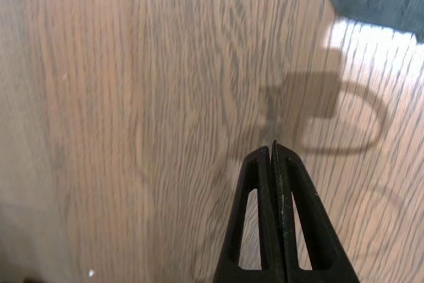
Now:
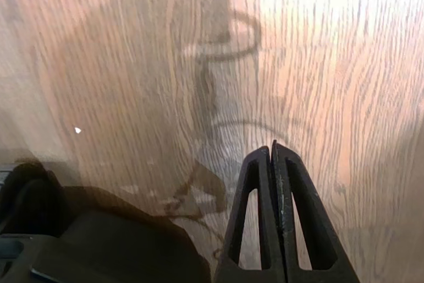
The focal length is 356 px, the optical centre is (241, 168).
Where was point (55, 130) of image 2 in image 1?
[69, 266]
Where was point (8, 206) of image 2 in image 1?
out of view
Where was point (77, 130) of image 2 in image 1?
[91, 273]
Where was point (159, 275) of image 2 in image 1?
out of view
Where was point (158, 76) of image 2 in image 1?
[184, 254]
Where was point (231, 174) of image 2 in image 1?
out of view
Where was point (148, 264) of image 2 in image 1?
out of view
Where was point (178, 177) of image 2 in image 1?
out of view
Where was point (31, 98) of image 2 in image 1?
[55, 234]
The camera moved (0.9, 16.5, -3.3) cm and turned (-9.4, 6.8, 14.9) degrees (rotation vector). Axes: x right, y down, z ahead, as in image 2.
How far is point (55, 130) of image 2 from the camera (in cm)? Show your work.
Same point in image 1: (69, 266)
Lens distortion: small
Without the rotation = (69, 266) rotated by (9.4, -6.8, -14.9) degrees = (48, 257)
Disparity in y = 257 − 130 = 127 px
Pixels from centre = 257 − 168 = 89 px
Depth = (focal length × move down − pixels from centre × move ahead) / disparity = (356 × 16.5 − 89 × (-3.3)) / 127 = (5874 − (-293.7)) / 127 = 6167.7 / 127 = 48.6 cm
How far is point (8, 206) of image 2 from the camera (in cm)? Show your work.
Same point in image 1: out of view, so can't triangulate
Estimated depth ≈ 43.0 cm
